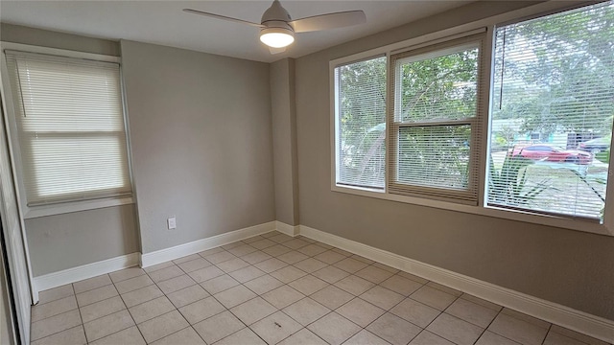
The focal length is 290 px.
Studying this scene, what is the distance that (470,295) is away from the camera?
251 centimetres

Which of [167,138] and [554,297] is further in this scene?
[167,138]

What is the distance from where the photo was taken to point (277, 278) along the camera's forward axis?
291 cm

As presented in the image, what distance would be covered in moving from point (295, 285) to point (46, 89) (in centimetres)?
293

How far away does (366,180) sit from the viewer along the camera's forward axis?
3.33 metres

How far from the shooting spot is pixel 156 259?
3303 mm

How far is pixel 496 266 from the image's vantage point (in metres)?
2.38

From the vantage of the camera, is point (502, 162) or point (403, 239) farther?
point (403, 239)

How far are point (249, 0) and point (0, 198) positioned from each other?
2092 mm

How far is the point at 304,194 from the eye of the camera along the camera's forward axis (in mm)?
4012

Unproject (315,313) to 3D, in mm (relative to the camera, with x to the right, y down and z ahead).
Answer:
(65, 1129, 2316)

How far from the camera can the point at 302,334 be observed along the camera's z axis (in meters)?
2.08

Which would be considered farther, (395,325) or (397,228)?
(397,228)

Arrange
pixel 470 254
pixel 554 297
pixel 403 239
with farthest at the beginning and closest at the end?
1. pixel 403 239
2. pixel 470 254
3. pixel 554 297

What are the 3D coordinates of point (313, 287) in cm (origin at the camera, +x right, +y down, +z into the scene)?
(6, 108, 271)

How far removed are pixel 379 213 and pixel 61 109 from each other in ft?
10.9

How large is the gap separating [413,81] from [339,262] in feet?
6.68

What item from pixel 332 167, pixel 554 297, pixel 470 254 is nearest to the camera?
pixel 554 297

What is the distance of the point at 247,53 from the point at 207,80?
59 cm

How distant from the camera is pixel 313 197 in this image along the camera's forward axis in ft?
12.8

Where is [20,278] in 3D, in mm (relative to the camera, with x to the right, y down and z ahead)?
(-2084, 772, 2113)

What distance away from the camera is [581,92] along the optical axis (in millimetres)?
1928

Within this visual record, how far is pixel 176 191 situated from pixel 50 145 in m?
1.21
